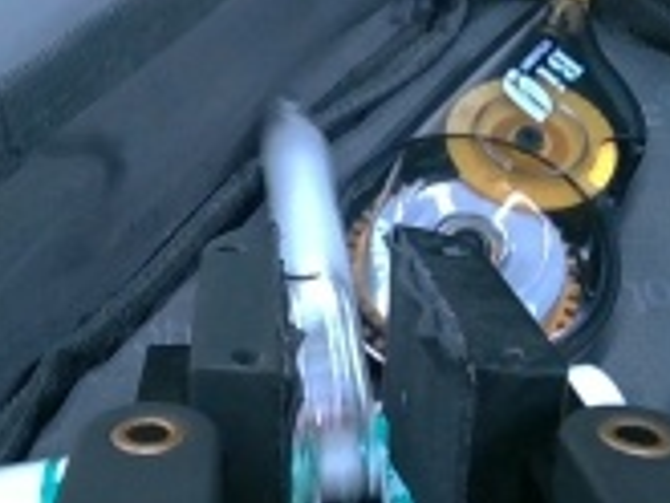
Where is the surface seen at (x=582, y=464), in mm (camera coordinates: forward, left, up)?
(70, -19, -17)

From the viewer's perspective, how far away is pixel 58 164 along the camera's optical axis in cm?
14.2

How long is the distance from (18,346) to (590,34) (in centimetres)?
12.6

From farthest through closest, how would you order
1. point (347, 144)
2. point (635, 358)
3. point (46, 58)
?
point (347, 144)
point (635, 358)
point (46, 58)

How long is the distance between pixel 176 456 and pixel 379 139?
0.387 feet

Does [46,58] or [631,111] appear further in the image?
[631,111]

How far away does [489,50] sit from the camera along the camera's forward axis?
186 millimetres

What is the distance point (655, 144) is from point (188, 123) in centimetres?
9.2

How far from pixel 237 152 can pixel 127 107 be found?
1.04 inches

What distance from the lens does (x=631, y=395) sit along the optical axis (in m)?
0.15

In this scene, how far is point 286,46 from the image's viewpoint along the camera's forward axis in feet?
0.56

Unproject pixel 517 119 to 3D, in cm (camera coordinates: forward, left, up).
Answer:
(16.9, -3.3, 2.4)

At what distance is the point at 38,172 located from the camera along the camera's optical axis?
0.14 meters

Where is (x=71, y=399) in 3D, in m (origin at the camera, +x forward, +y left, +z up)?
(0.147, 0.046, -0.026)

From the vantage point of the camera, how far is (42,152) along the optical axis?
139mm

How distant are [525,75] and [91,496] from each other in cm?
13.4

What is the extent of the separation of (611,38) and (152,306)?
0.12m

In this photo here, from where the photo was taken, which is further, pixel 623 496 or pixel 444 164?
pixel 444 164

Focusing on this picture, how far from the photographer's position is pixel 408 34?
0.20 m

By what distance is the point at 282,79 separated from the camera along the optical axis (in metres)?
0.17

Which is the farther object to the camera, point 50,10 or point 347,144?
point 347,144

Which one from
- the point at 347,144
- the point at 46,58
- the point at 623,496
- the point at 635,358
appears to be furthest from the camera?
the point at 347,144

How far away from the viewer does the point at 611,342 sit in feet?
0.52
